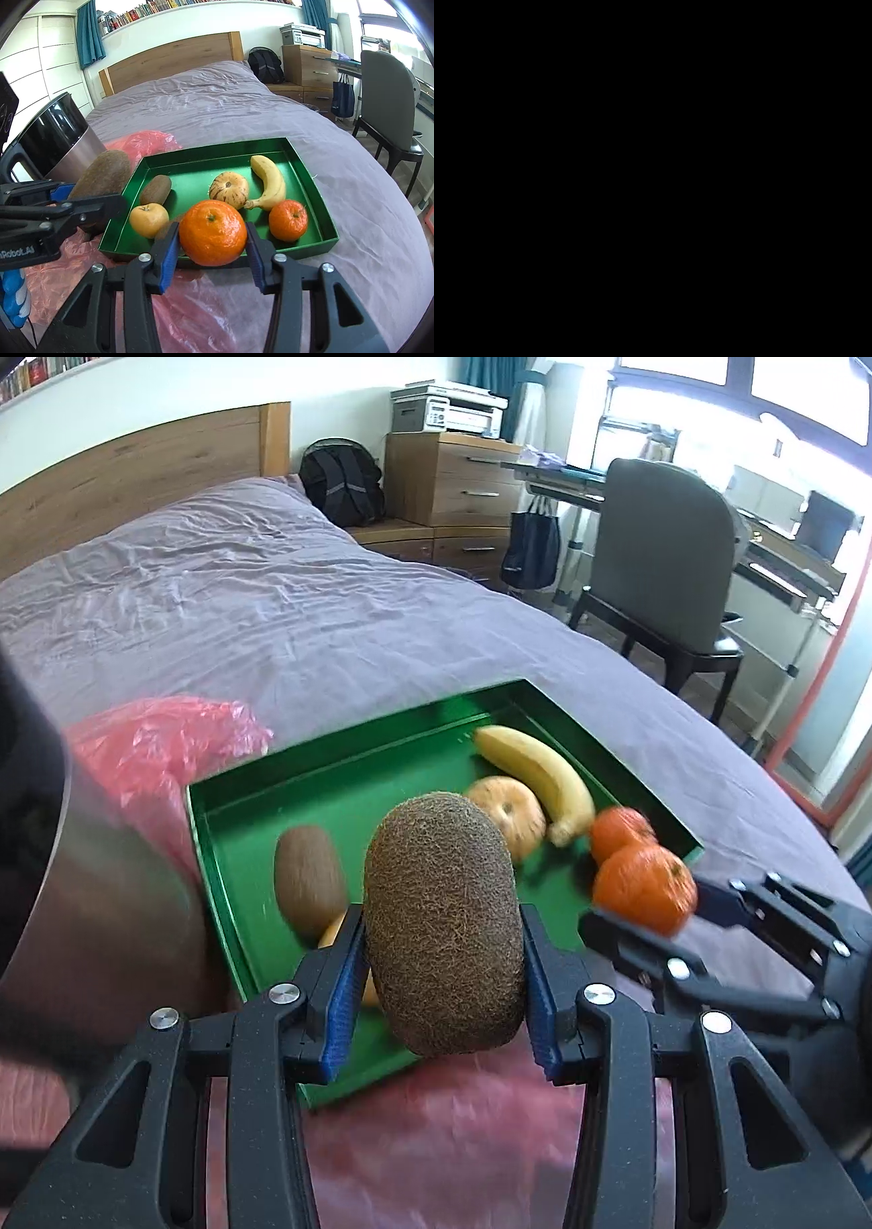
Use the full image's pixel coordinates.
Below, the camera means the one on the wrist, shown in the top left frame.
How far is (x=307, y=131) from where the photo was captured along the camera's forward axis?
0.351 meters

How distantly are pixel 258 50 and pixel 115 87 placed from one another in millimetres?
1562

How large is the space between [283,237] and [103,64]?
2189mm

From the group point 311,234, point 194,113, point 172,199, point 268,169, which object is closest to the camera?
point 311,234

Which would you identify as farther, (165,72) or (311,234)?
(165,72)

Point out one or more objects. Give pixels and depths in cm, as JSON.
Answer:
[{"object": "banana", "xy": [270, 182], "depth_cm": 21.6}, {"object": "striped round fruit", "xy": [229, 189], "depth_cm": 20.6}, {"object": "small orange", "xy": [288, 219], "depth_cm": 16.2}, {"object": "yellow apple", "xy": [148, 221], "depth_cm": 19.4}, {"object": "purple bed", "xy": [217, 98], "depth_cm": 67.8}, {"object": "wooden dresser", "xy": [307, 65], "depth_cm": 104.8}]

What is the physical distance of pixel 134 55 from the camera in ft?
3.961

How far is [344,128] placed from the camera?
4.348 feet

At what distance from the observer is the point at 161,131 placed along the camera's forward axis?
0.488 meters

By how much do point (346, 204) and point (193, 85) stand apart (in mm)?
1148

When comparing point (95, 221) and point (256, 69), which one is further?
point (256, 69)

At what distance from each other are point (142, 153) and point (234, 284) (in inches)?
12.42

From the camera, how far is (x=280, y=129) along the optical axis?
368 mm

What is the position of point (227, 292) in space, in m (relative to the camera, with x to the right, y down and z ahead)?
(0.015, 0.107, 0.138)

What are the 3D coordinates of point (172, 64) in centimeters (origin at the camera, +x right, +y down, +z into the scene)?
(-39.0, -116.8, 132.8)

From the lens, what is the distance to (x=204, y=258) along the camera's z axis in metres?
0.092

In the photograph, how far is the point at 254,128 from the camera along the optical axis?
1.295 feet

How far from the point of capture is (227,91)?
0.829 m
